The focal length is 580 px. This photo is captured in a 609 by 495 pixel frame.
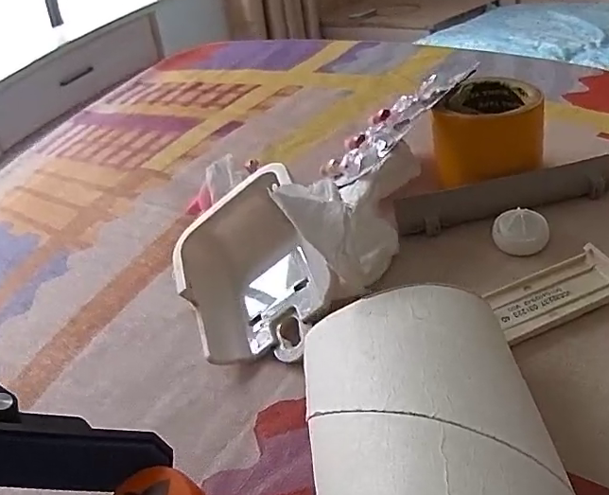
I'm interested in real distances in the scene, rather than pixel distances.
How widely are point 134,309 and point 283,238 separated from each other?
0.075 metres

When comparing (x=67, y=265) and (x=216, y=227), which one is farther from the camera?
(x=67, y=265)

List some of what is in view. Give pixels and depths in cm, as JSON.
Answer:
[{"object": "white cardboard tube", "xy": [443, 480], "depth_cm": 10.0}, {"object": "flat white strip", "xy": [555, 295], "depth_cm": 17.9}, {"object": "yellow tape roll", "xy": [487, 130], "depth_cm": 21.7}, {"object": "small white cap", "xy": [520, 231], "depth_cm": 20.2}]

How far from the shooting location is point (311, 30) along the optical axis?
1.924 m

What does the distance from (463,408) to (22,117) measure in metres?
1.613

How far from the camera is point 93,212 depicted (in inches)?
13.10

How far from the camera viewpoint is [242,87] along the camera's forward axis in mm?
431

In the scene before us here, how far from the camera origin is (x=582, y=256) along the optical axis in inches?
7.43

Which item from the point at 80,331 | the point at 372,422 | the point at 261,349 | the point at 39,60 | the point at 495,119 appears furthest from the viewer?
the point at 39,60

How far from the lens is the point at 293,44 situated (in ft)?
1.635

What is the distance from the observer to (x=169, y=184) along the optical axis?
12.95 inches

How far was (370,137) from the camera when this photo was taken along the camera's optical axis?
0.250 meters

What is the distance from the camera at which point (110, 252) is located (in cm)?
28.8

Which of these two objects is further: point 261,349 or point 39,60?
point 39,60

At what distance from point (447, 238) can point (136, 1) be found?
180.5 cm

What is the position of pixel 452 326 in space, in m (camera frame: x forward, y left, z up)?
(0.141, -0.037, -0.019)

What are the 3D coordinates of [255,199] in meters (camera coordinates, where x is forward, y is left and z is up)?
(0.219, 0.019, 0.018)

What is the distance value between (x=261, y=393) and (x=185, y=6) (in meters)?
1.763
